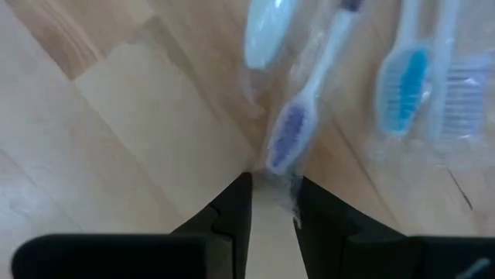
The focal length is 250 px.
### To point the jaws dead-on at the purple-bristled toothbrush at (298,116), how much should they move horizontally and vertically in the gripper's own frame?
right by 0.008 m and up by 0.031 m

